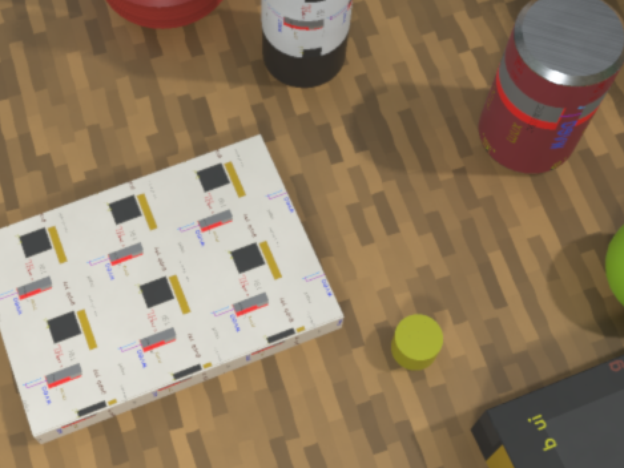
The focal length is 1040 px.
### Estimate the distance between the camera and the cylinder @ <417, 342>. Use centimetres. No need to be exact. Leave out the unit.
64

### Please verify whether the lens is less than 100 cm from the surface at <256, 196>. (Y/N)
Y

### need distance the cylinder @ <417, 342> to the book @ <153, 287>
Use centimetres. No need to be exact. Leave out the unit.
17

### What distance separates the can @ <551, 80> from the camera in centimetres? No need to be exact. Leave out the unit.
61

### Compute the depth of the book @ <153, 287> in camera coordinates. Use centimetres. No need to be exact. Leave out the unit.
65

### Where along the depth axis is the surface at <572, 404>, counting from the camera in centimetres? No need to be exact. Leave out the unit.
60

